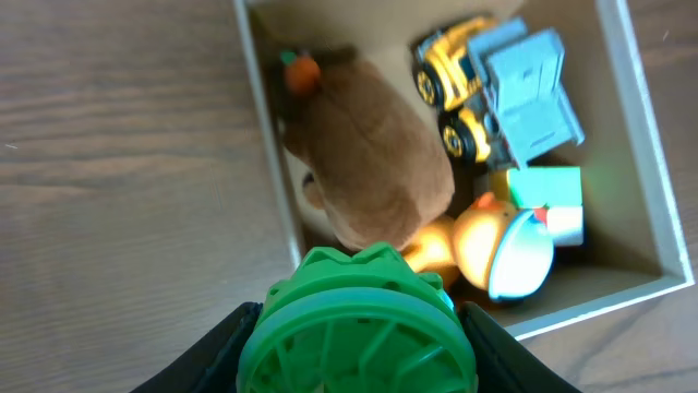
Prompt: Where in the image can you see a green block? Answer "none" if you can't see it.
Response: [545, 186]

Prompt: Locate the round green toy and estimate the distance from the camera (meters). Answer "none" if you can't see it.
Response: [354, 329], 0.07 metres

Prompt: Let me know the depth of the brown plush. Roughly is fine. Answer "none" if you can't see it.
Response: About 0.17 metres.

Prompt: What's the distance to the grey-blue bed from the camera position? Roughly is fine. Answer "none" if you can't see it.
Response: Looks like 0.19 metres.

